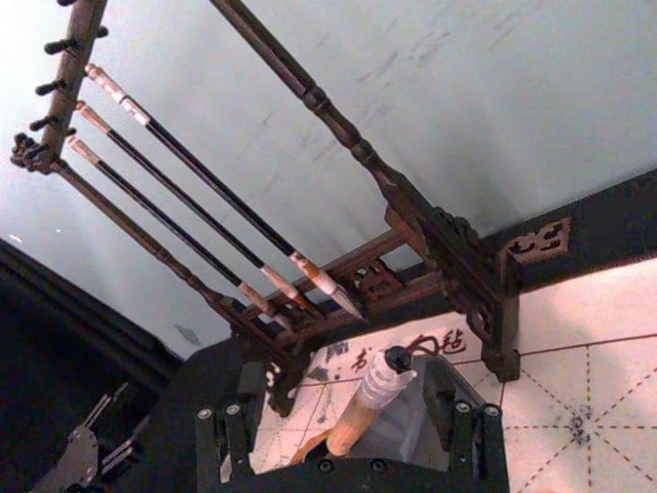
Determine whether pixel <152, 337> is positioned at a distance of less than 50 cm from the camera. Return a boolean.
False
Compute the depth of pixel <507, 90> in camera coordinates. Measure in cm.
About 28.9 cm.
Determine whether pixel <507, 289> is located at a distance greater than 50 cm from the camera. Return a boolean.
False
How distant is pixel <507, 289> from pixel <79, 478>? Measure in cm.
About 41.9 cm.
Distance of pixel <147, 365> from the lens? Measure in cm.
About 96.0 cm.
farther from camera: pixel <79, 478> or pixel <118, 115>?
Pixel <118, 115>.
What depth does the camera see pixel <21, 395> at? Measure in cm.
About 83.5 cm.
Straight-line distance, pixel <118, 115> to pixel <147, 365>? Measure in cm.
About 68.5 cm.
